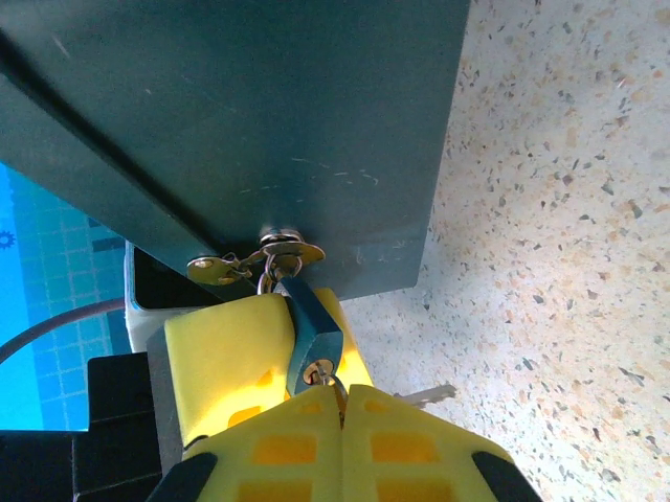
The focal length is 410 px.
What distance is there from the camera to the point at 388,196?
103 millimetres

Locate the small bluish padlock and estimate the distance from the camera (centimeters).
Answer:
(309, 324), 9.8 centimeters

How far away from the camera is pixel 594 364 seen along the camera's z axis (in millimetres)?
117

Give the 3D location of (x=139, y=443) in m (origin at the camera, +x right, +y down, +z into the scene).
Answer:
(-0.068, 0.065, 0.141)

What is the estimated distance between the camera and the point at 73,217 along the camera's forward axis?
681mm

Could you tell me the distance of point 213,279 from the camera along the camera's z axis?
12.3cm

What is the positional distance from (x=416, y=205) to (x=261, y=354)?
5.5cm

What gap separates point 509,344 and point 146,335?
0.148 m

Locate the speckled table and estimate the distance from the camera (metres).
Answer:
(565, 263), 0.120 metres

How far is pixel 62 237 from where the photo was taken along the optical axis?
672mm

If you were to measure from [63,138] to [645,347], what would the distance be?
0.133 metres

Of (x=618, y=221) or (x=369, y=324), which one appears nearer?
(x=618, y=221)

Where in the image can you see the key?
[429,395]

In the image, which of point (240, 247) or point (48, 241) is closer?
point (240, 247)

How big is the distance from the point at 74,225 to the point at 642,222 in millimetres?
776

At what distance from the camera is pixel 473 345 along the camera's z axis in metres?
0.176

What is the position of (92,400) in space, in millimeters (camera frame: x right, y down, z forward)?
(-85, 51, 142)

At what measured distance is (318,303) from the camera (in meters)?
0.105

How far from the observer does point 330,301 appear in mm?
119
